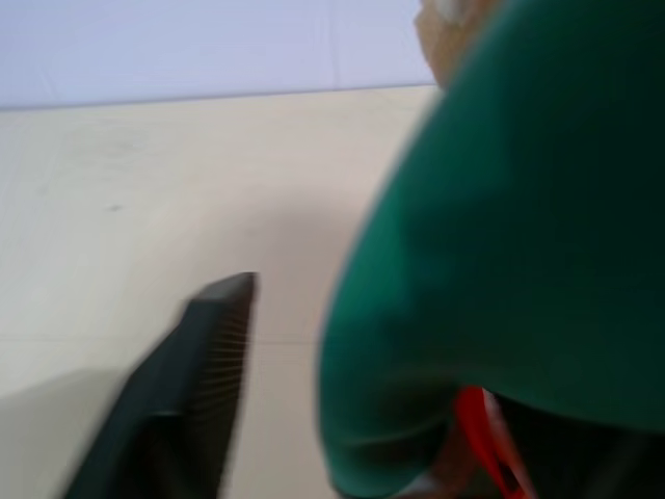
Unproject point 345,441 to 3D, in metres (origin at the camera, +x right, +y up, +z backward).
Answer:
(0.003, -0.037, -0.079)

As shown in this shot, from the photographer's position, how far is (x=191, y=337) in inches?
2.72

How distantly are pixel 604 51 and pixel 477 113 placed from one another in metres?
0.014

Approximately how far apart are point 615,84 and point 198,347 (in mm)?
66

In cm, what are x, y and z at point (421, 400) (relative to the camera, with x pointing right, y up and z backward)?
(1.7, -2.8, -7.6)

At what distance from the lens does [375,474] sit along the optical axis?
0.087 meters

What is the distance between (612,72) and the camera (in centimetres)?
4.2

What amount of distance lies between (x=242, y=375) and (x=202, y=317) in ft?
0.055

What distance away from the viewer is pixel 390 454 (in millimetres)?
85

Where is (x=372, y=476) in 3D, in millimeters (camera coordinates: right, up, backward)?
(10, -49, -87)

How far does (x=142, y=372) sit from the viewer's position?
0.213 feet

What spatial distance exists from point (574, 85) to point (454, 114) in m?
0.014

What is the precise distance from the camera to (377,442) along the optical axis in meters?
0.081

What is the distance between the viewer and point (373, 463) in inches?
3.34

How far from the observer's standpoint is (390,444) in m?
0.084

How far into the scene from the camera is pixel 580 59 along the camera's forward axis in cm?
4.3
